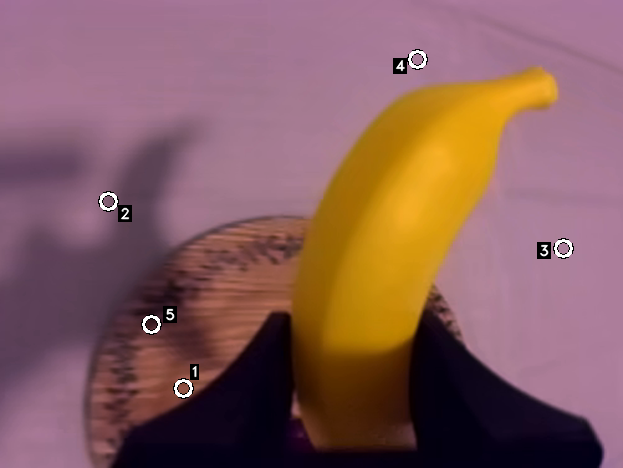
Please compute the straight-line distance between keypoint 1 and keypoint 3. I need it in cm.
41.9 centimetres
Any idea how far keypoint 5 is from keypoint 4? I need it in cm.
35.1 centimetres
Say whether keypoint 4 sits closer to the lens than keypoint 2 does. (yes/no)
No
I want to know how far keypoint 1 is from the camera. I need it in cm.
32.6 centimetres
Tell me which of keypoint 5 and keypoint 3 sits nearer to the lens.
Keypoint 5
